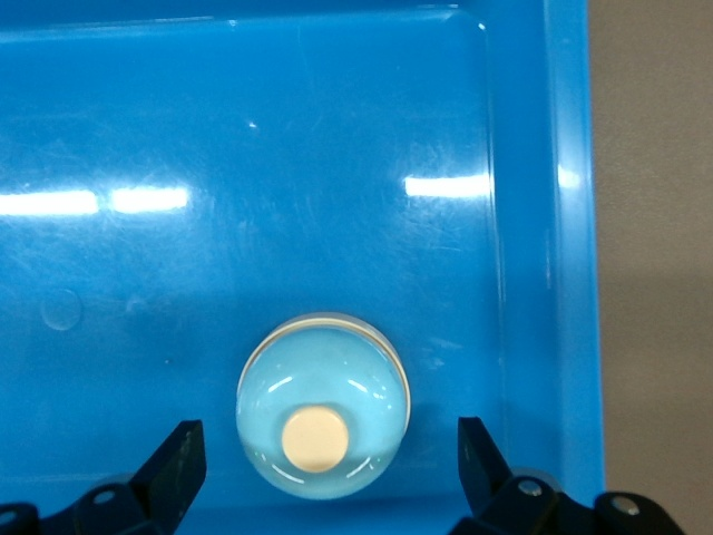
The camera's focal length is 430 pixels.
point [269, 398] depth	13.4 cm
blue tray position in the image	[334, 167]
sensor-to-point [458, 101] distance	16.5 cm
